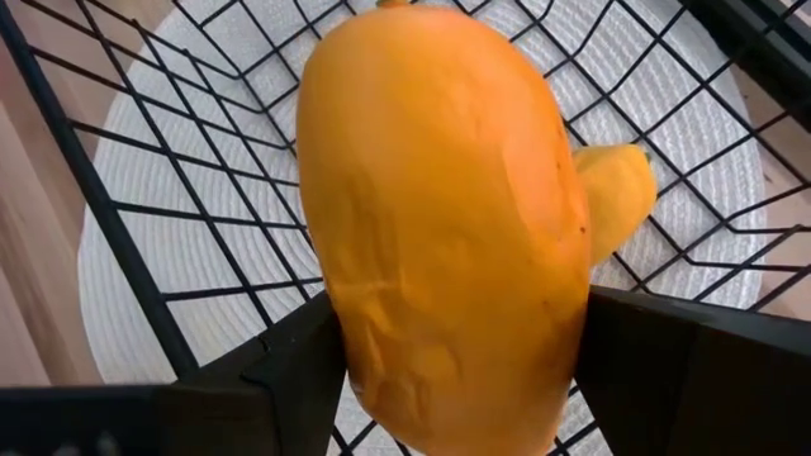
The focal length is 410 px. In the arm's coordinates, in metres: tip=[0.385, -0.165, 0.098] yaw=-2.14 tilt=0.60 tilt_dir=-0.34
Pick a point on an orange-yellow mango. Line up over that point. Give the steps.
Orange-yellow mango: at (442, 228)
Where the gripper would land: (453, 299)
Error right in the picture ≈ 0.001 m
Error up in the picture ≈ 0.010 m
Picture right, in the arm's axes = (cos(yaw), sin(yaw)) = (cos(-2.14), sin(-2.14)) = (-0.539, -0.842)
Picture up, in the arm's axes = (-sin(yaw), cos(yaw)) = (0.842, -0.539)
Move = error right · picture right + error up · picture up = 0.001 · (-0.539, -0.842) + 0.010 · (0.842, -0.539) = (0.008, -0.006) m
Goal = tip + move = (0.385, -0.165) + (0.008, -0.006) = (0.393, -0.171) m
Length of the move = √(0.008² + (-0.006)²) = 0.010 m
Lined up before the move (within 0.02 m)? 0.010 < 0.02, so yes
